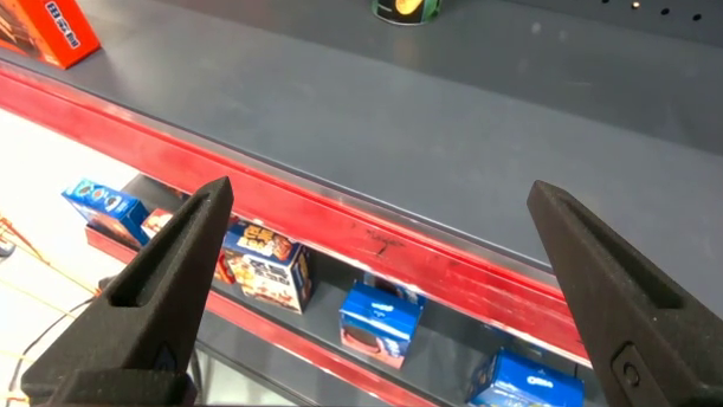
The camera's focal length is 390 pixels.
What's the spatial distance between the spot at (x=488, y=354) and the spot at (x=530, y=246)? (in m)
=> 0.414 m
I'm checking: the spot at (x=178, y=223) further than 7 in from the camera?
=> nope
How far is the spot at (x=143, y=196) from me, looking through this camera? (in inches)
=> 27.4 in
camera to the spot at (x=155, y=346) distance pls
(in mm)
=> 74 mm
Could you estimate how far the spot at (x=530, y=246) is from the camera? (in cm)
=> 22.8 cm
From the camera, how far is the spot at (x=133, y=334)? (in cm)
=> 7.0 cm
